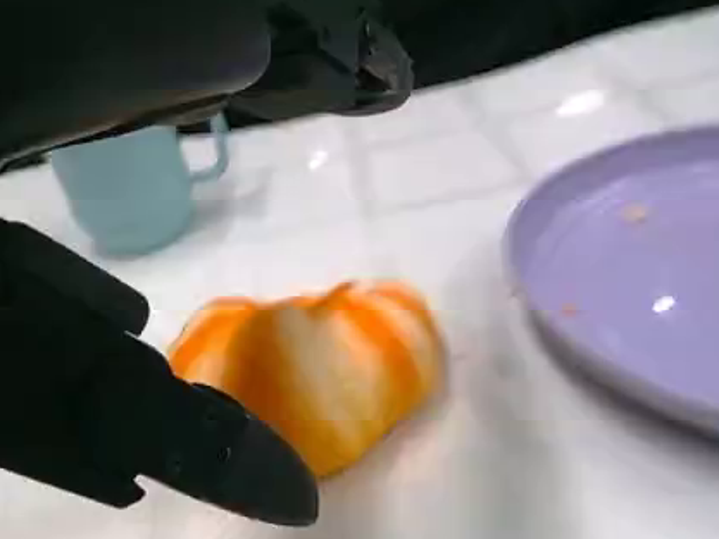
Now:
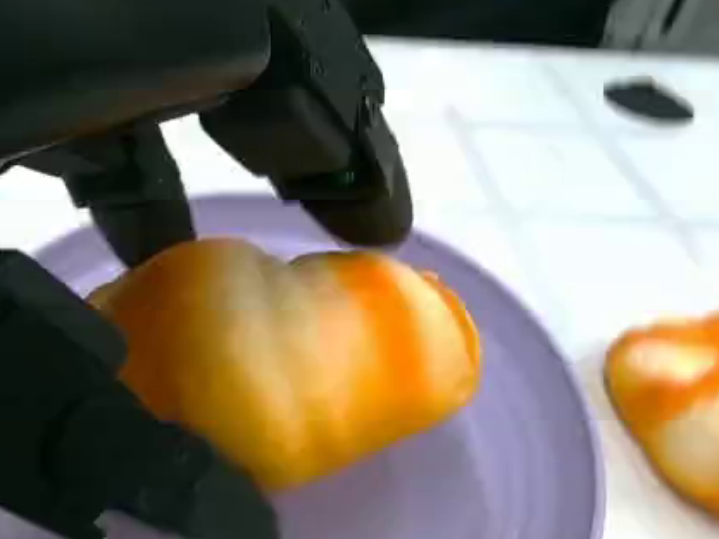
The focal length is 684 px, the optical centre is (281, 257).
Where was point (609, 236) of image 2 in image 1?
out of view
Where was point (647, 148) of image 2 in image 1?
out of view
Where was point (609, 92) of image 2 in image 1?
out of view
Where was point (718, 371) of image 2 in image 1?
out of view
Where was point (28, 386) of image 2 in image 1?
on the gripper
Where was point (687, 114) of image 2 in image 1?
out of view
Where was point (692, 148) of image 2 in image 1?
out of view
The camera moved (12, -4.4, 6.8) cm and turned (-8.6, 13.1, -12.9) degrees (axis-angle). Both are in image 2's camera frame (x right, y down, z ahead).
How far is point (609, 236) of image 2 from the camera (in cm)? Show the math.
Match in image 1: out of view, so can't triangulate
Depth ≈ 32.8 cm
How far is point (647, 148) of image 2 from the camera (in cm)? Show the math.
Match in image 1: out of view, so can't triangulate
Depth ≈ 40.3 cm
